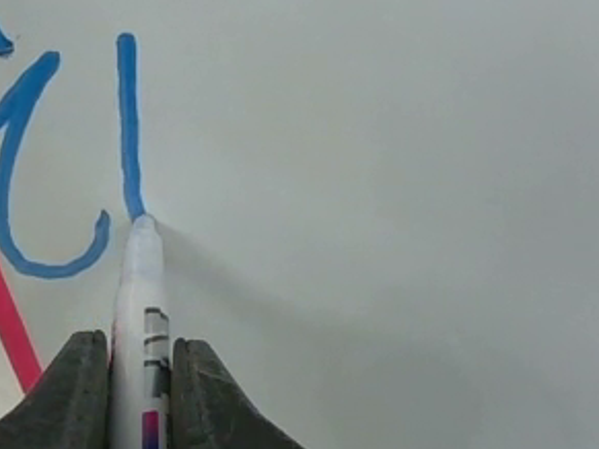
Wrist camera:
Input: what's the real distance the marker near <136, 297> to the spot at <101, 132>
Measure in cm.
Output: 3.6
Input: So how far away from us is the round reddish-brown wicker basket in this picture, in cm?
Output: no round reddish-brown wicker basket in view
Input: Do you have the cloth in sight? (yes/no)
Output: no
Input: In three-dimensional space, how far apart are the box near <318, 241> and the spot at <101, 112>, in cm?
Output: box not found
